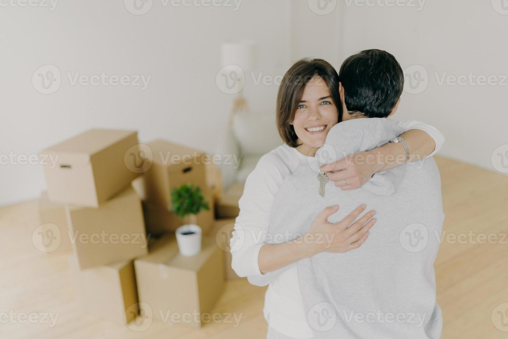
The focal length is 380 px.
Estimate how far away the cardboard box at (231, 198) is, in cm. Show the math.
Opposite edges: (235, 183), (228, 218)
Real size ~ 24.5 cm
Size in pixels = sqrt((235 - 228)**2 + (218 - 183)**2) = 36 px
Depth = focal length * real size / size in pixels = 380 * 24.5 / 36 = 258.6 cm
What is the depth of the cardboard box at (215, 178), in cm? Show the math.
Opposite edges: (211, 161), (217, 201)
Real size ~ 32.7 cm
Size in pixels = sqrt((217 - 211)**2 + (201 - 161)**2) = 40 px
Depth = focal length * real size / size in pixels = 380 * 32.7 / 40 = 310.7 cm
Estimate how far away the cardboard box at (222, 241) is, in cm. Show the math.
Opposite edges: (222, 219), (227, 280)
Real size ~ 38.4 cm
Size in pixels = sqrt((227 - 222)**2 + (280 - 219)**2) = 61 px
Depth = focal length * real size / size in pixels = 380 * 38.4 / 61 = 239.2 cm
